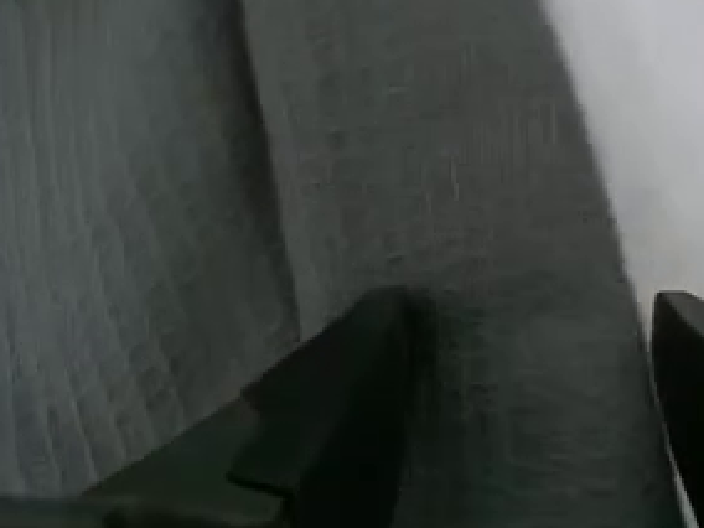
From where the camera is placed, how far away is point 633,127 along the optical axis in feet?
0.387

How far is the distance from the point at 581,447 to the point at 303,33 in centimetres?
7.1

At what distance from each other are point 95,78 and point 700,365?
9.7 cm

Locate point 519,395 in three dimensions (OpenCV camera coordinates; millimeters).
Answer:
(23, 18, 108)

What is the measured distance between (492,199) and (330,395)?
0.048 metres

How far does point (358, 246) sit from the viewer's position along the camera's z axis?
0.115 meters

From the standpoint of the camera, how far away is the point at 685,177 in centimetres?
11.5

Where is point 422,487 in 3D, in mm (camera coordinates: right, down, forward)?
(10, 30, 109)

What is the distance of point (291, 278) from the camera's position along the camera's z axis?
0.389ft

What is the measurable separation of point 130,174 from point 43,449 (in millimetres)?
41

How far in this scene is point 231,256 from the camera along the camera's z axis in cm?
12.1

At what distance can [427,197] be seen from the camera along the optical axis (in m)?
0.114

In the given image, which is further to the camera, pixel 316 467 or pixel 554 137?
pixel 554 137

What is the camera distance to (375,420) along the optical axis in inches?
3.21

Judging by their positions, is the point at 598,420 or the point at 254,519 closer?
the point at 254,519

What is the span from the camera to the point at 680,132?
11.6 cm

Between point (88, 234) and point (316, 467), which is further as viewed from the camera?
point (88, 234)

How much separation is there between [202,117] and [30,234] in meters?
0.031

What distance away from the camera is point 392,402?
89mm

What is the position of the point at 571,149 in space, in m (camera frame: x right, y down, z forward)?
(0.032, -0.017, 0.113)

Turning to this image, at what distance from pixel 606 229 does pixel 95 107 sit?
79 mm
